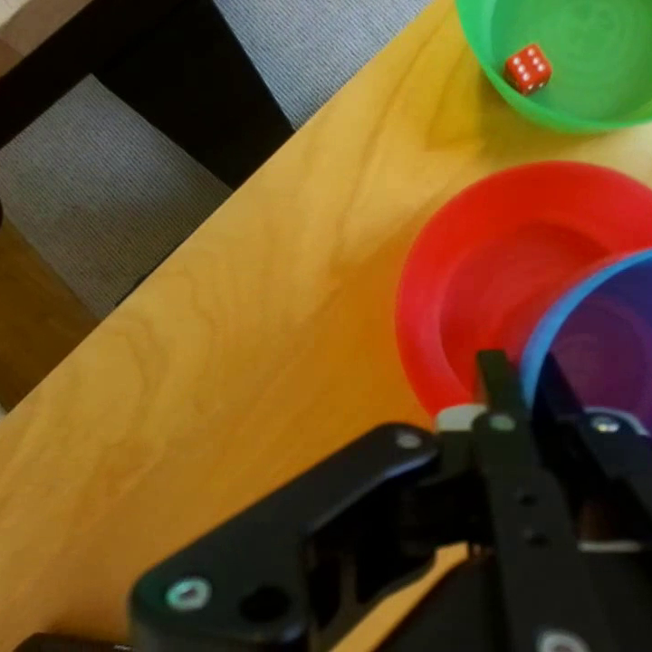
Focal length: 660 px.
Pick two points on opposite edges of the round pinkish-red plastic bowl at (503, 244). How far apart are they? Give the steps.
Actual span ≈ 10.7 cm
Edge pixels: (398, 346), (629, 178)
Span in the image = √((629 − 398)² + (346 − 178)²) = 286 px
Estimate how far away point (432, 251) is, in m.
0.269
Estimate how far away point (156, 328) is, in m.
0.312
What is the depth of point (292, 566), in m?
0.090
